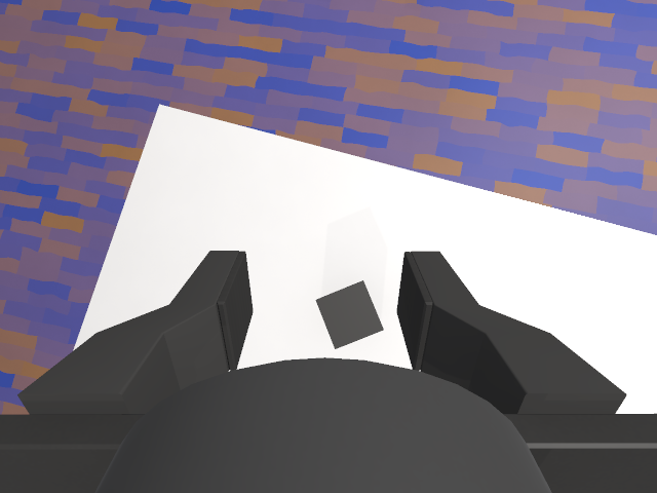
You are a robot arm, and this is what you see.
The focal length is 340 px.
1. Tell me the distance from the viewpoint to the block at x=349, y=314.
Maybe 20.0 centimeters.
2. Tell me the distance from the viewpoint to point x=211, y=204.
Maybe 24.6 centimeters.
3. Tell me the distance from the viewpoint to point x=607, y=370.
Maybe 21.3 centimeters.
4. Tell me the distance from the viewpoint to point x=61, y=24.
Maybe 27.2 centimeters.
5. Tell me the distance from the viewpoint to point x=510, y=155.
Maybe 23.2 centimeters.
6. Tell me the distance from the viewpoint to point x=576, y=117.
Maybe 23.1 centimeters.
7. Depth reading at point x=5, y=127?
The camera is 26.7 centimeters from point x=5, y=127.
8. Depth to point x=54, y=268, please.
25.2 centimeters from the camera.
